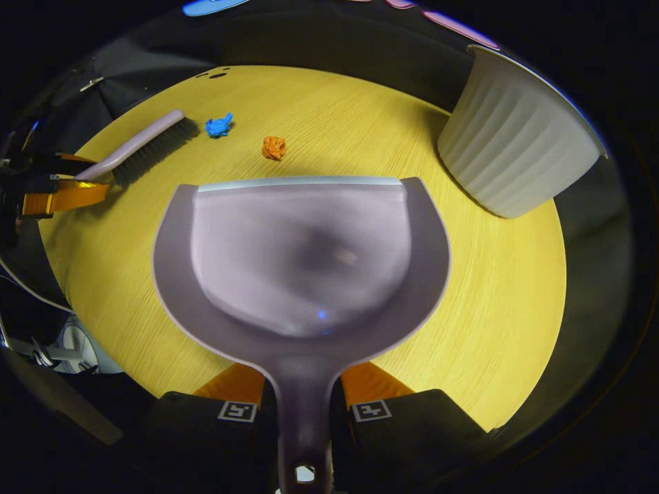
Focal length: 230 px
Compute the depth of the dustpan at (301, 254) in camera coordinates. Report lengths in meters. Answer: 0.163 m
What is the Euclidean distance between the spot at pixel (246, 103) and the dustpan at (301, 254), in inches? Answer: 12.7 in
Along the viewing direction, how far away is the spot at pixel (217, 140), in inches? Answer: 9.1 in
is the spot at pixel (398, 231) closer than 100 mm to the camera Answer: no
